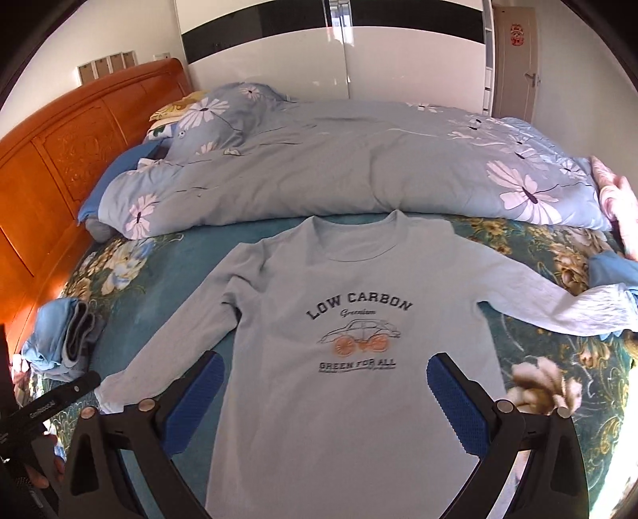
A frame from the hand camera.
In this image, which is closer: the point at (x=358, y=175) or the point at (x=300, y=457)? The point at (x=300, y=457).
Which is more close to camera, the point at (x=456, y=256) or the point at (x=328, y=161)? Closer: the point at (x=456, y=256)
I want the one farther from the camera, the point at (x=316, y=130) or the point at (x=384, y=268). The point at (x=316, y=130) is further away.
Where along the depth axis is the point at (x=179, y=356), counting from the camera? [centimetres] Round it. 29 cm or so.
How far would I have to move to get from the point at (x=300, y=457) to the point at (x=384, y=268) in a straight line? [centimetres] Round it. My estimate is 27 cm.
Find the distance between the point at (x=316, y=130) and the point at (x=358, y=175). [centimetres] Round it. 36 cm or so.
